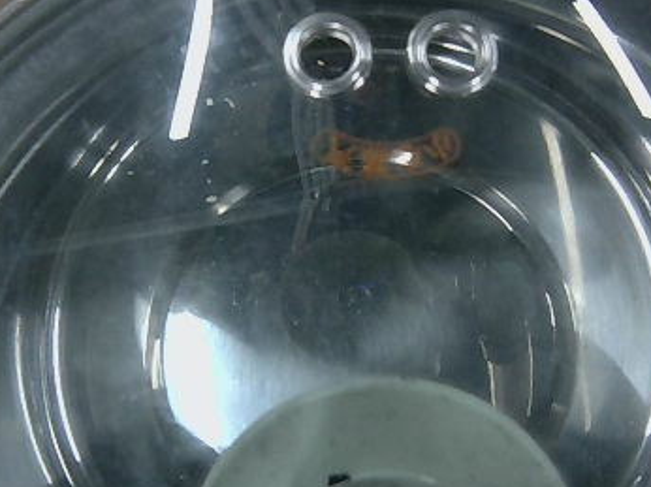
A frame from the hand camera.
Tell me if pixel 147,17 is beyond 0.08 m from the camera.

Yes

